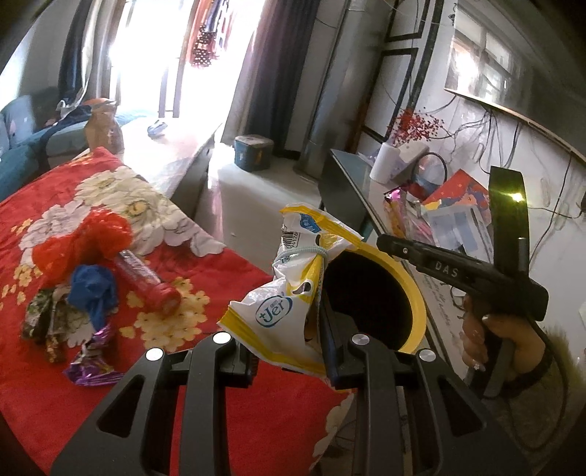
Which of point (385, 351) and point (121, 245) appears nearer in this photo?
point (385, 351)

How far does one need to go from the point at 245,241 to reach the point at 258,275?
92.1 centimetres

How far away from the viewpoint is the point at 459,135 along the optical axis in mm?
723

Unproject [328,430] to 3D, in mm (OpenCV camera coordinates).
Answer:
(31, 162, 138)

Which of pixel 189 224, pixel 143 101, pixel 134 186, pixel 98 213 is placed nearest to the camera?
pixel 98 213

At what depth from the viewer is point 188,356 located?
69 mm

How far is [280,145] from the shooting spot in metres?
1.995

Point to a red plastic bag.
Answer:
[80, 242]

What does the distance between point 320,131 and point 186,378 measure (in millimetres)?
1881

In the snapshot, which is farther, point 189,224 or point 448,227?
point 448,227

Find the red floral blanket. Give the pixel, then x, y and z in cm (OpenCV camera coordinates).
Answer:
[219,278], at (-8.0, 4.3, 24.0)

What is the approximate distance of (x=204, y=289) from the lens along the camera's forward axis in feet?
0.735

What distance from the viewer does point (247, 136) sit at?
70.06 inches

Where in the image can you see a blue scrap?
(93,289)

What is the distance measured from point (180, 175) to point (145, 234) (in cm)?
52.9

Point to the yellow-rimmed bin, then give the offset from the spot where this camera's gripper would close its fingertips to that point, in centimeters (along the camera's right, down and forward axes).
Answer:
[414,293], offset (23.5, 6.7, 24.6)

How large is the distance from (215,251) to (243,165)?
1.640 metres

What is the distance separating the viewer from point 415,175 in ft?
3.319

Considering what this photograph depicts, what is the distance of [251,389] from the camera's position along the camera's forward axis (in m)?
0.157

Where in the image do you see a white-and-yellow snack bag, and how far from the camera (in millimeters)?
(289, 293), 88 millimeters

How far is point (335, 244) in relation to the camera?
0.129 m

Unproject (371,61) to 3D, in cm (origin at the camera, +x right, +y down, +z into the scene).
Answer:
(64.6, -144.0, 130.1)

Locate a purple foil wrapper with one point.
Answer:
(91,366)
